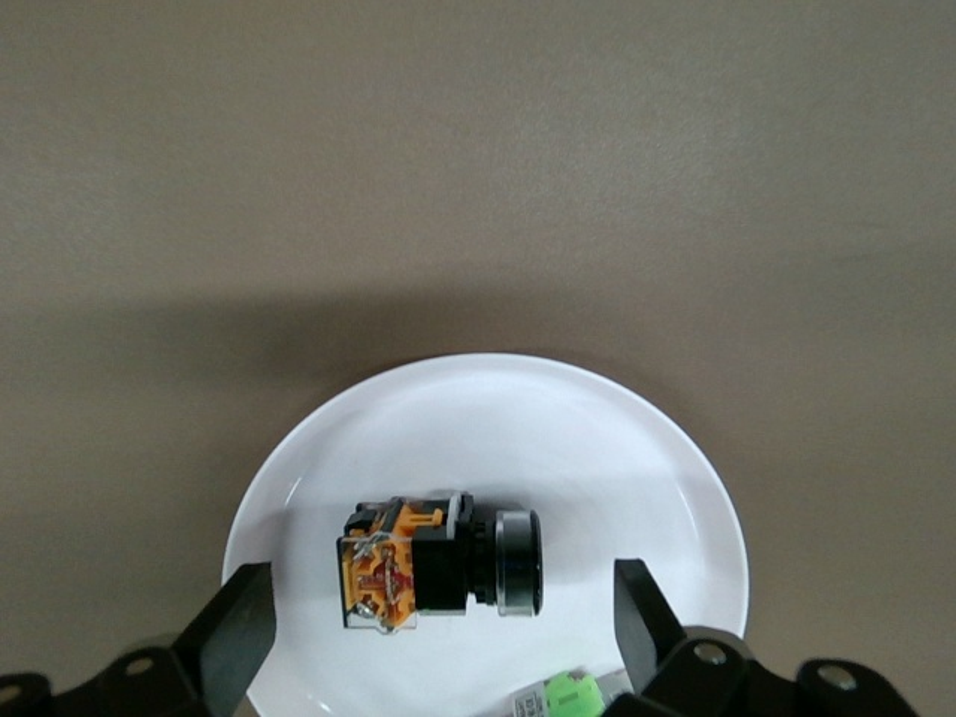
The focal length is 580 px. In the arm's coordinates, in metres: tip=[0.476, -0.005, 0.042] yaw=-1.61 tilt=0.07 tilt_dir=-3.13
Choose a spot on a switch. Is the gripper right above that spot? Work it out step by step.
Switch: at (441, 557)
Going straight down, the gripper lands at: (447, 529)
Offset right in the image ≈ -0.003 m
Offset up in the image ≈ -0.008 m
Image right, in the arm's axes = (cos(yaw), sin(yaw)) = (cos(-1.61), sin(-1.61)) = (-0.039, -0.999)
Image up, in the arm's axes = (-sin(yaw), cos(yaw)) = (0.999, -0.039)
Move = offset right * image right + offset up * image up = -0.003 * (-0.039, -0.999) + (-0.008) * (0.999, -0.039) = (-0.008, 0.003) m
Goal = tip + move = (0.476, -0.005) + (-0.008, 0.003) = (0.468, -0.002) m
Distance to move = sqrt((-0.008)^2 + 0.003^2) = 0.009 m
Lined up (within 0.02 m)? 0.009 < 0.02, so yes
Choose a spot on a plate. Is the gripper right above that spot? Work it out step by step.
Plate: at (598, 435)
Going straight down, the gripper lands at: (447, 529)
Offset right in the image ≈ 0.052 m
Offset up in the image ≈ 0.025 m
Image right, in the arm's axes = (cos(yaw), sin(yaw)) = (cos(-1.61), sin(-1.61)) = (-0.039, -0.999)
Image up, in the arm's axes = (-sin(yaw), cos(yaw)) = (0.999, -0.039)
Move = offset right * image right + offset up * image up = 0.052 * (-0.039, -0.999) + 0.025 * (0.999, -0.039) = (0.023, -0.053) m
Goal = tip + move = (0.476, -0.005) + (0.023, -0.053) = (0.499, -0.058) m
Distance to move = sqrt(0.023^2 + (-0.053)^2) = 0.058 m
Lined up (within 0.02 m)? 0.058 >= 0.02, so no
